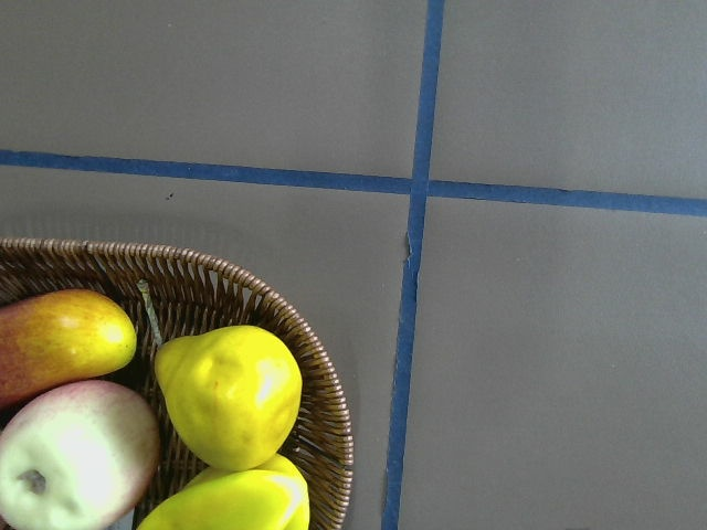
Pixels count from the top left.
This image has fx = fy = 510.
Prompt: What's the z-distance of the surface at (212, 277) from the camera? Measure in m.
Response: 0.296m

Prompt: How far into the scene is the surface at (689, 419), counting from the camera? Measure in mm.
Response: 307mm

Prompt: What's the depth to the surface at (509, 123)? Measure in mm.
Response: 315mm

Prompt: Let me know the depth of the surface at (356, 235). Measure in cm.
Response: 32.2cm

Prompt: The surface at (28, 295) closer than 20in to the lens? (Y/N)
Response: Y

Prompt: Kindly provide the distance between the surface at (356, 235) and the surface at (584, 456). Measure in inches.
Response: 7.7in

